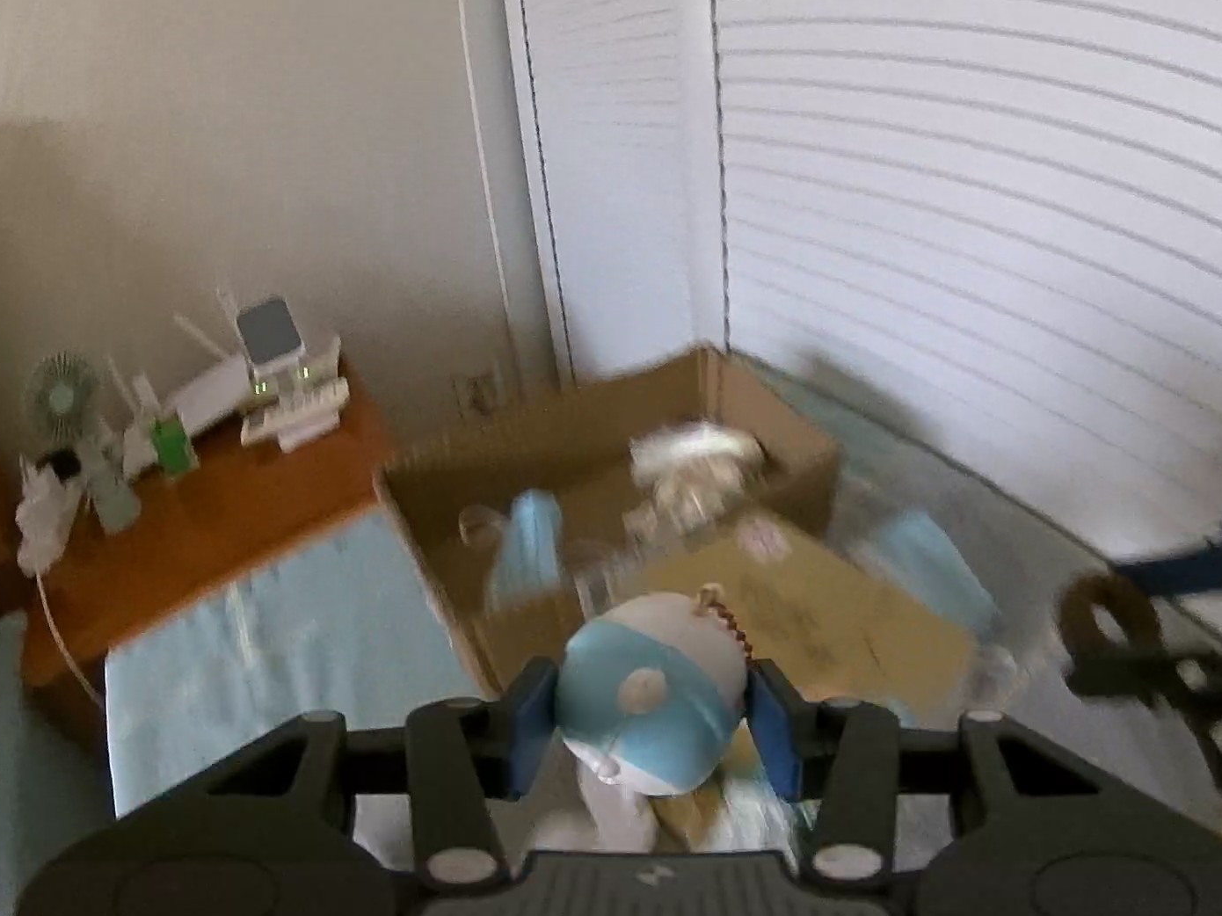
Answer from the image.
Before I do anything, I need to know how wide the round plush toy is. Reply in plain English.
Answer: About 3.8 centimeters across.
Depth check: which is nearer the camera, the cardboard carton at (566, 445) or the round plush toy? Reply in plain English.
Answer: Should be the round plush toy.
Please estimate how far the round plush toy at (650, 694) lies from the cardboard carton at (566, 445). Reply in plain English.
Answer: ~29.7 centimeters
